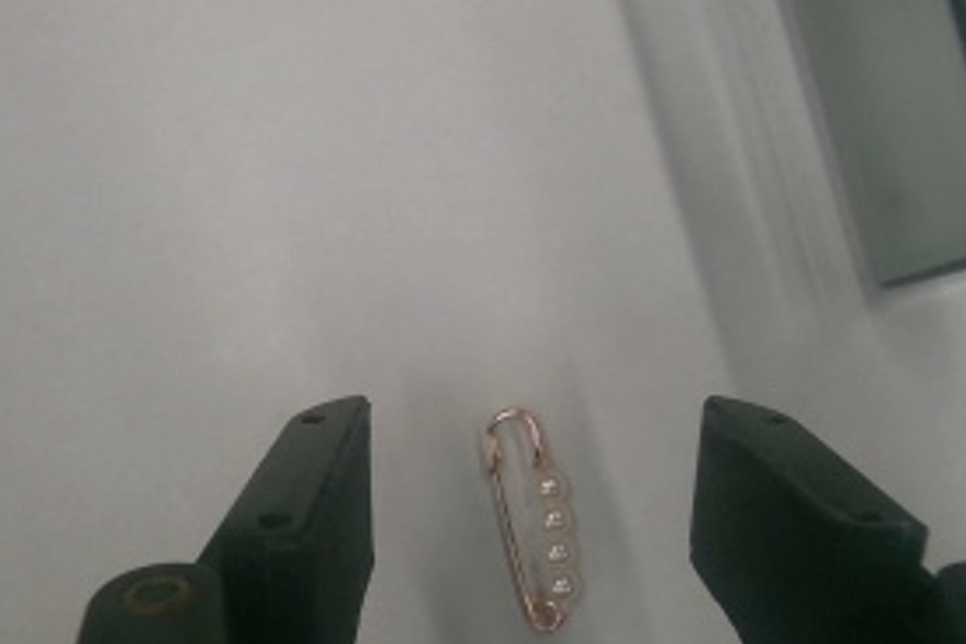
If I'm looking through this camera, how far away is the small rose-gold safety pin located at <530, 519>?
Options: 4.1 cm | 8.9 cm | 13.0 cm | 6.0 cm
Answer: 13.0 cm
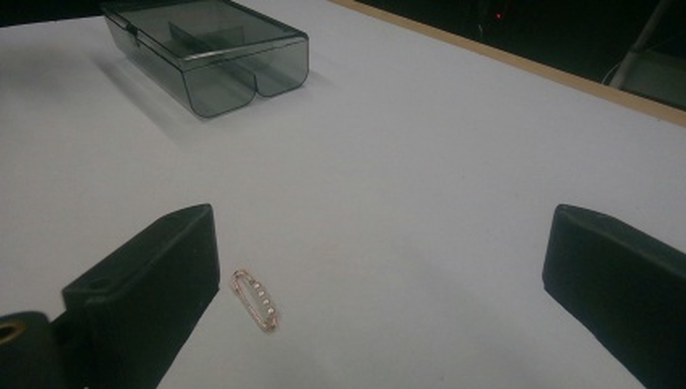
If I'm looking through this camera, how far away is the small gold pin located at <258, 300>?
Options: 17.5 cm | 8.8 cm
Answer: 17.5 cm
